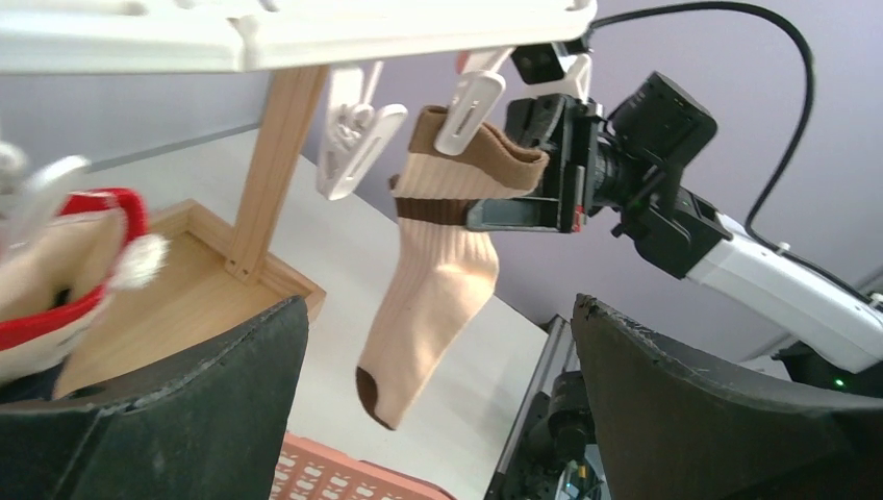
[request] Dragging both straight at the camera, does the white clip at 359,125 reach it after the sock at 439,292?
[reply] no
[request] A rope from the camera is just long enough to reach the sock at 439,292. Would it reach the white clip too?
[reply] yes
